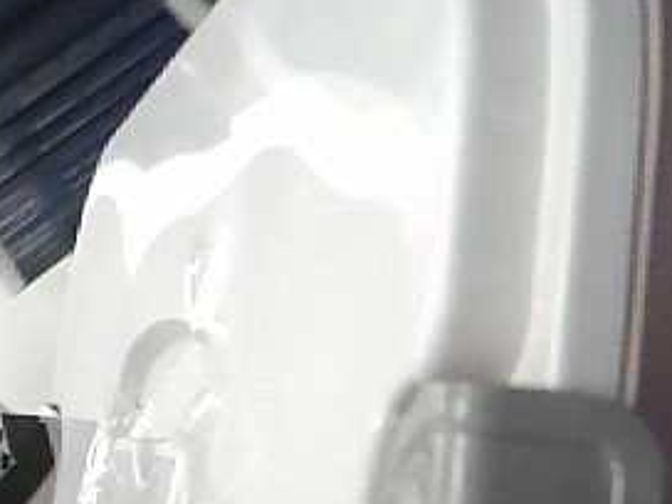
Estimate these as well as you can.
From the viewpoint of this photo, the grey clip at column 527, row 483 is 4.0 inches away.
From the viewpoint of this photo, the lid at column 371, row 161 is 5.3 inches away.
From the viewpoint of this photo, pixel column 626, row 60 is 4.2 inches away.
